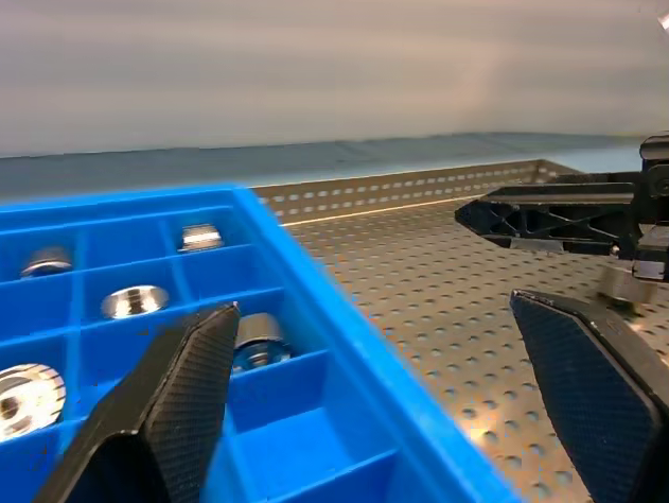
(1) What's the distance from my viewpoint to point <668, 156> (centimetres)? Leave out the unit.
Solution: 18.6
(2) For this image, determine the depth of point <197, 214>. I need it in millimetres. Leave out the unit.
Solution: 287
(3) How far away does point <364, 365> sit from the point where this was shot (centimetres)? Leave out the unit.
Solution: 16.6
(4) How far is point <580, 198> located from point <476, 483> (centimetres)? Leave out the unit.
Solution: 14.7
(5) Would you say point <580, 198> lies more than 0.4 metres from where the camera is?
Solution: No.
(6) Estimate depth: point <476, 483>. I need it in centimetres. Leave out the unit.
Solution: 12.1
